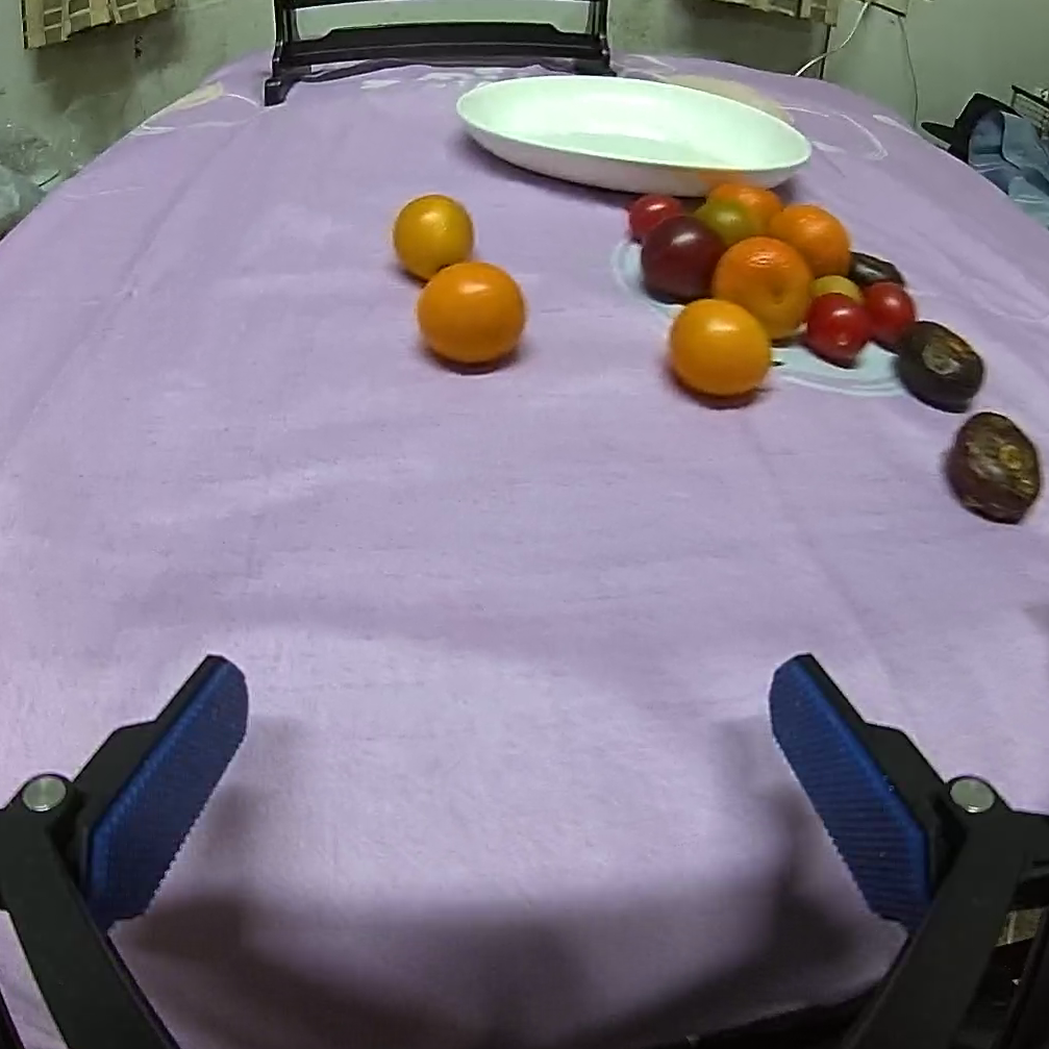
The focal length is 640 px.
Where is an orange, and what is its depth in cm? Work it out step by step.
Pixel: (468, 315)
Edges: (416, 313), (525, 313)
Apparent span = 525 - 416 = 109 px
Physical span ≈ 3.9 cm
Depth = focal length * physical span / apparent span = 640 * 3.9 / 109 = 22.9 cm
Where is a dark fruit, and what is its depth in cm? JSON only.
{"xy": [937, 367], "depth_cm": 22.6}
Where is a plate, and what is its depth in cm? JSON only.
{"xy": [596, 131], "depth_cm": 44.8}
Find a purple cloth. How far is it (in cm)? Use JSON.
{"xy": [508, 827], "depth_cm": 11.4}
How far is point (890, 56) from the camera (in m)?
1.056
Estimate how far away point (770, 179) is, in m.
0.338
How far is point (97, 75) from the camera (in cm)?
97.6
